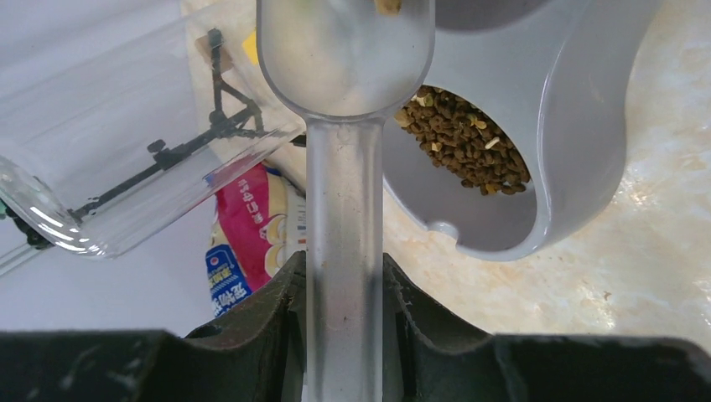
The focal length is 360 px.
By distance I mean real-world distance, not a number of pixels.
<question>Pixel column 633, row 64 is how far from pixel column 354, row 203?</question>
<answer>14.6 cm</answer>
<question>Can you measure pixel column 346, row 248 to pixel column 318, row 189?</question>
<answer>2.0 cm</answer>
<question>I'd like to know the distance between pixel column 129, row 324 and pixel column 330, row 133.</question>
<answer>99.1 cm</answer>
